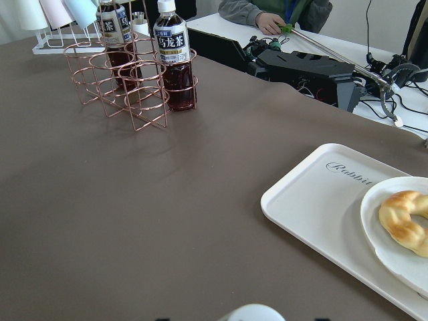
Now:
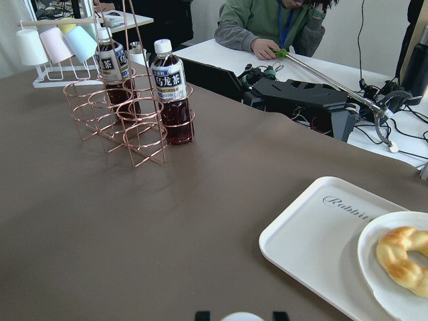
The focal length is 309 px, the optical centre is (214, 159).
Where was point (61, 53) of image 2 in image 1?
[61, 18]
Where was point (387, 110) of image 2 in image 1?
[394, 84]
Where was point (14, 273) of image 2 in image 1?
[14, 228]
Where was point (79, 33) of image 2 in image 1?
out of view
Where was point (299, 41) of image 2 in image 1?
[306, 18]
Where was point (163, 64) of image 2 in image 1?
[166, 24]
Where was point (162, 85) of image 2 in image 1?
[165, 47]
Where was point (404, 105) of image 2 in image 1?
[410, 82]
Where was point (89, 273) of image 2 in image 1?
[90, 229]
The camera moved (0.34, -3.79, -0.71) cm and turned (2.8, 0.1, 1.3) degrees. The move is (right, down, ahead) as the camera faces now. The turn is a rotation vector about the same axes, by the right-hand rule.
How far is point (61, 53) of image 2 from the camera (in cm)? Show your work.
Same point in image 1: (61, 18)
Lens distortion: small
With the camera's turn undone = (61, 18) rotated by (-2.8, -0.1, -1.3) degrees = (61, 39)
Shift in y = 39 - 53 = -14 px
Pixels from centre = 39 - 159 = -120 px
Depth = (focal length * move down - pixels from centre * move ahead) / shift = (309 * (-3.79) - (-120) * (-0.71)) / (-14) = (-1171.11 - 85.2) / (-14) = -1256.31 / (-14) = 89.7 cm
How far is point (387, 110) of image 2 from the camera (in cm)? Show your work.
Same point in image 1: (394, 84)
Lens distortion: small
With the camera's turn undone = (394, 84) rotated by (-2.8, -0.1, -1.3) degrees = (390, 96)
Shift in y = 96 - 110 = -14 px
Pixels from centre = 96 - 159 = -63 px
Depth = (focal length * move down - pixels from centre * move ahead) / shift = (309 * (-3.79) - (-63) * (-0.71)) / (-14) = (-1171.11 - 44.73) / (-14) = -1215.84 / (-14) = 86.8 cm
